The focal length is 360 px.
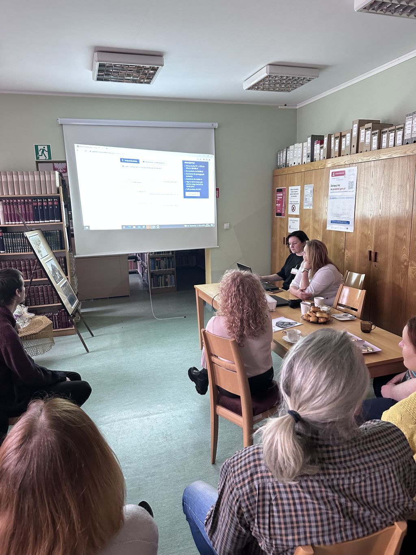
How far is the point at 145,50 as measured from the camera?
3174 millimetres

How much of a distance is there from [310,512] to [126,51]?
11.8 feet

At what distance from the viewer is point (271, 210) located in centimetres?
557

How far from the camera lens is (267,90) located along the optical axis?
14.0 feet

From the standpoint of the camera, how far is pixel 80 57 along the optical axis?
3273 millimetres

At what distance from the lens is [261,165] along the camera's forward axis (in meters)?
5.40

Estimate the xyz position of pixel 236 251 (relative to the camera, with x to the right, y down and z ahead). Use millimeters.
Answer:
(435, -407, 5551)

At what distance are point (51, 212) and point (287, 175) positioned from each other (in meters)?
3.15

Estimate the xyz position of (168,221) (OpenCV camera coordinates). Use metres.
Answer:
(-0.56, -0.78, 5.06)

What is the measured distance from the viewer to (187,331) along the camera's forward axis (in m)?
4.48

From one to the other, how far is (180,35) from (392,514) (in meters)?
3.27

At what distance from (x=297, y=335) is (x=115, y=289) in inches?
174

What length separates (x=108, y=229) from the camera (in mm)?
4844

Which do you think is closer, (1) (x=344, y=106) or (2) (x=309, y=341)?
(2) (x=309, y=341)

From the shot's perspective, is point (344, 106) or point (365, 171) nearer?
point (365, 171)

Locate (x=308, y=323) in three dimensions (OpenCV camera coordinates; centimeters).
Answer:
(71, 32, 253)

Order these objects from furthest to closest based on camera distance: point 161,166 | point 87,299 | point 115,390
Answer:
point 87,299, point 161,166, point 115,390

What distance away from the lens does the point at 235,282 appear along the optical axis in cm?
203

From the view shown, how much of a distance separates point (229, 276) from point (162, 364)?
183 cm

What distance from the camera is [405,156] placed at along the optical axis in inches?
124

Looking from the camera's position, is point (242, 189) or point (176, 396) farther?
point (242, 189)

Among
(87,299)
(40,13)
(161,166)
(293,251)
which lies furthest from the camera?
(87,299)

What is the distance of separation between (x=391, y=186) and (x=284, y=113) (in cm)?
263
